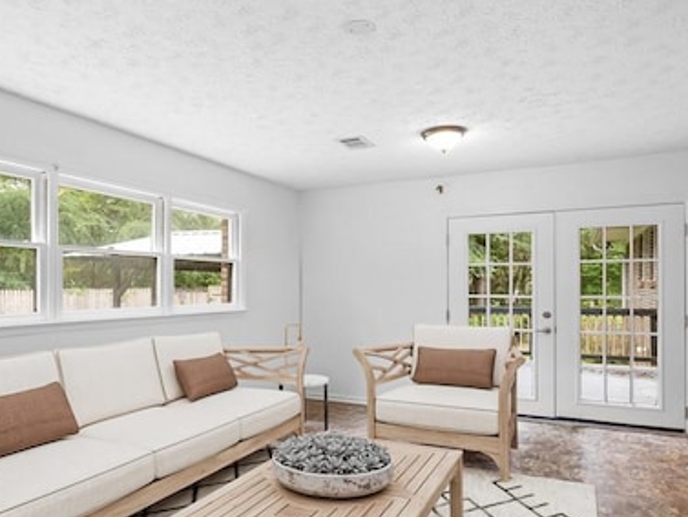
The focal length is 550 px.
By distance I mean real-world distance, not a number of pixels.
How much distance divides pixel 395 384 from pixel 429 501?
3.75 metres

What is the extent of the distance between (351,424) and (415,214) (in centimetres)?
232

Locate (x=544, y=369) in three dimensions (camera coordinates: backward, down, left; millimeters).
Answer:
(-5391, 1063, -1886)

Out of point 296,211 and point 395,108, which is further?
point 296,211

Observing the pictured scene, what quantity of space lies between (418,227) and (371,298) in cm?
94

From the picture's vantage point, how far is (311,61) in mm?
2896

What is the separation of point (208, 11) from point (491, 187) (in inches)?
155

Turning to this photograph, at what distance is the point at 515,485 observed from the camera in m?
3.56

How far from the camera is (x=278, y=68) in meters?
2.97

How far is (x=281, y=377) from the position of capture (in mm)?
4346

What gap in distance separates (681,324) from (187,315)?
14.0 ft

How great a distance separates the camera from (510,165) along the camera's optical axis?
542 centimetres

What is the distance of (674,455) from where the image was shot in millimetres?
4294

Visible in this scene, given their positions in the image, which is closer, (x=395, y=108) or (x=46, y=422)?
(x=46, y=422)

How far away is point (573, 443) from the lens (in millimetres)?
4577

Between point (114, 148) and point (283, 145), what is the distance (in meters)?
1.34

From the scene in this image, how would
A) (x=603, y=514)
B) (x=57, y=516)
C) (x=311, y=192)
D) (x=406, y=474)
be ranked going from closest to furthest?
(x=57, y=516) < (x=406, y=474) < (x=603, y=514) < (x=311, y=192)

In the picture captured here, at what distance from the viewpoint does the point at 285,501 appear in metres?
2.24

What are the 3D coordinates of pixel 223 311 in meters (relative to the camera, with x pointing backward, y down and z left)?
(-5.04, 0.50, 1.14)

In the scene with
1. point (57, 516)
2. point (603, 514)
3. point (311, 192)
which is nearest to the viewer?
point (57, 516)

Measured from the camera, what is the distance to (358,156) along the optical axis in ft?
16.2

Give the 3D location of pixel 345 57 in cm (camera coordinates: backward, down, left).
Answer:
(-286, -103, 0)
